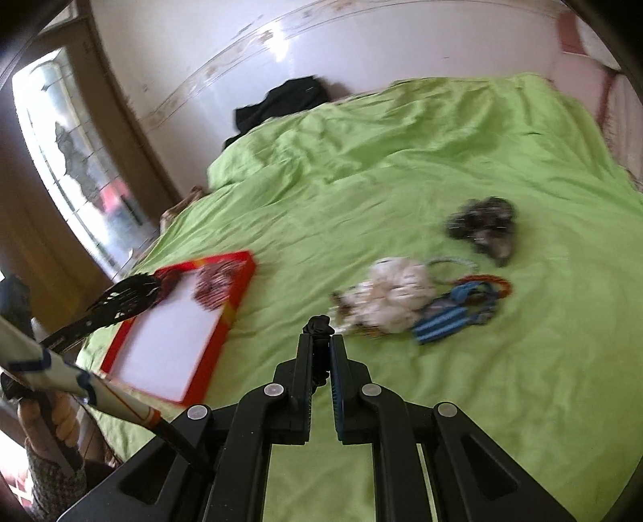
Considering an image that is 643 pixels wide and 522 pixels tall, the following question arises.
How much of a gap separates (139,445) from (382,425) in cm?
33.7

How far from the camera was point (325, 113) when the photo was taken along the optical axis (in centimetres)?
51.2

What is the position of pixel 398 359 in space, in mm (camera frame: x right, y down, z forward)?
(75, 76, 213)

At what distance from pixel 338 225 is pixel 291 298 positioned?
0.517ft

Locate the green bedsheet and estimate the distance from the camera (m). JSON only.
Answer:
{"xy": [402, 161], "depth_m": 0.445}

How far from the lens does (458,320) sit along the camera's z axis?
167 mm

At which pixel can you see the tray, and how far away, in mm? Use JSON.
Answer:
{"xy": [225, 321], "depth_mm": 310}

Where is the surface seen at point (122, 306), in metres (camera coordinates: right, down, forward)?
(-0.220, 0.032, 0.215)

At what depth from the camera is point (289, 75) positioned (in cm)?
65.7

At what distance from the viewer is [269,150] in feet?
2.041

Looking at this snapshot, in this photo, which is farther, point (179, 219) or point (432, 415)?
point (179, 219)

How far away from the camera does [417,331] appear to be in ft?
0.687

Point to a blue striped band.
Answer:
[442, 325]

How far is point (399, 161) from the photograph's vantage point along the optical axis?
44.8 cm

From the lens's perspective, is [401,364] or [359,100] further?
[359,100]

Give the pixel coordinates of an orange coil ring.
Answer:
[491, 279]

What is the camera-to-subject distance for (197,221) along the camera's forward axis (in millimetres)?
628

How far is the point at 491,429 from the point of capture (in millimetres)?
128

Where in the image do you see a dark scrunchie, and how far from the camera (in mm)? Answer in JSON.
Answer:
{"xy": [482, 225], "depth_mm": 238}

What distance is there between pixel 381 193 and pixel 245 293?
0.297 m

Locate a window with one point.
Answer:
[72, 169]

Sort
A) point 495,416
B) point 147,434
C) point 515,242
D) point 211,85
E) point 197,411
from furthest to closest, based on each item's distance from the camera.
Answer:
point 211,85, point 515,242, point 147,434, point 495,416, point 197,411

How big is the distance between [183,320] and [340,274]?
0.260 m
